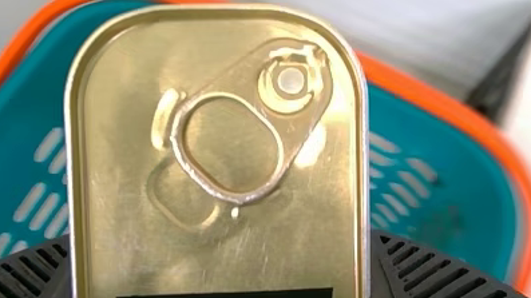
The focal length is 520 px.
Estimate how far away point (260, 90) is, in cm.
10.0
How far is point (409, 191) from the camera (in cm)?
33.4
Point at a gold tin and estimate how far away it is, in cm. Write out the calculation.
Position in the image: (217, 118)
Edges: (74, 267), (366, 263)
Size in the image = sqrt((366 - 74)^2 + (267 - 263)^2) = 292 px
True size ≈ 5.5 cm
Distance from the camera = focal length * true size / size in the image = 520 * 5.5 / 292 = 9.8 cm
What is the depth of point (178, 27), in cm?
9.9
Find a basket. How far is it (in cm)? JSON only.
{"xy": [451, 189], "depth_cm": 29.4}
